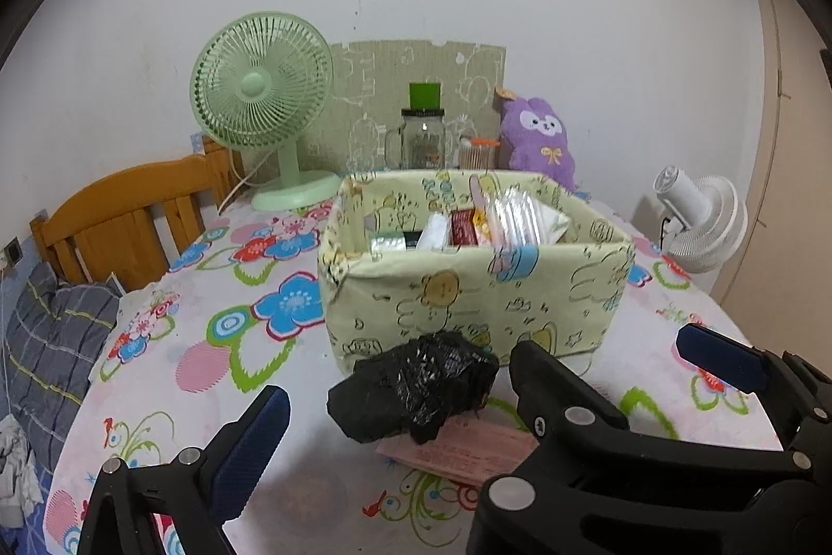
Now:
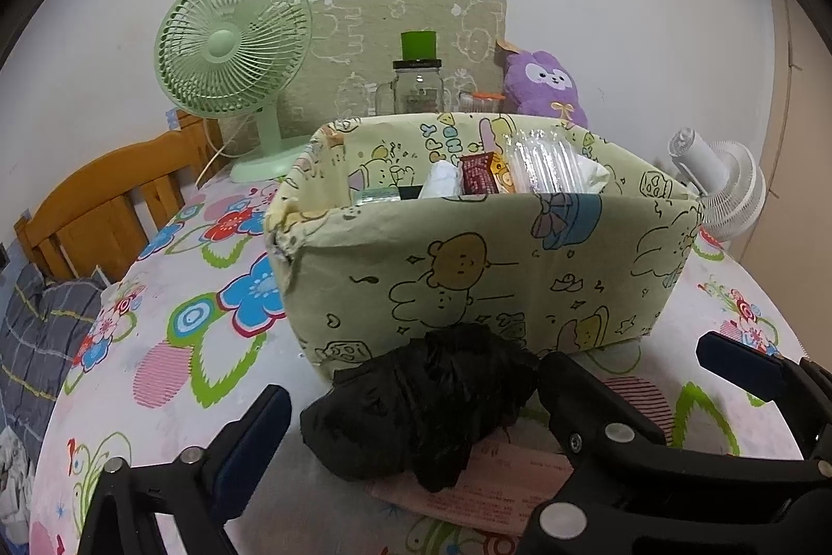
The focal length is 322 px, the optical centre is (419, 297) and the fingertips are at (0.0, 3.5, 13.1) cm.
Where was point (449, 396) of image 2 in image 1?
[432, 381]
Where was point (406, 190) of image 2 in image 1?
[409, 235]
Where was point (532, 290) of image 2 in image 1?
[492, 309]
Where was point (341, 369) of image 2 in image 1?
[360, 359]
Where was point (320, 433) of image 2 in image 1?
[341, 406]
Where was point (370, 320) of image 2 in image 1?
[383, 325]
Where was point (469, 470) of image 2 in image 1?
[445, 433]
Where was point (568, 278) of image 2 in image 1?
[518, 301]
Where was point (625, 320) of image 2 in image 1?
[572, 334]
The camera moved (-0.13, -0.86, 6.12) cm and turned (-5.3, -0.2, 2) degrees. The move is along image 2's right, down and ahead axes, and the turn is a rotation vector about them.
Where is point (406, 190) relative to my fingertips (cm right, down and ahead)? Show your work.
Same point in image 1: (409, 235)
Lens distortion: too large to triangulate
Depth by eye ≈ 19.5 cm
Right of the camera ≈ -0.8 cm
Down from the camera ≈ -6.7 cm
From the fingertips = (right, down, depth) - fingertips = (-0.8, -6.7, 19.5) - (0.0, 3.5, 13.1) = (-0.8, -10.2, 6.4) cm
Is that point where the fingertips would close? no
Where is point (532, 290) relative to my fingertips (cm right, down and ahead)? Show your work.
Same point in image 1: (492, 309)
Lens distortion: small
Without the rotation = (492, 309) rotated by (5.3, 0.2, -2) degrees = (493, 277)
Shift in x = 493 - 532 = -39 px
Pixels from centre = 493 - 419 = 74 px
Depth = (focal length * move right - pixels from centre * move ahead) / shift = (322 * (-0.13) - 74 * 6.12) / (-39) = (-41.86 - 452.88) / (-39) = -494.74 / (-39) = 12.7 cm
Right of the camera ≈ 4.7 cm
Down from the camera ≈ -0.3 cm
From the fingertips = (right, down, depth) - fingertips = (4.7, -0.3, 12.7) - (0.0, 3.5, 13.1) = (4.7, -3.8, -0.4) cm
Is that point where the fingertips would close? no
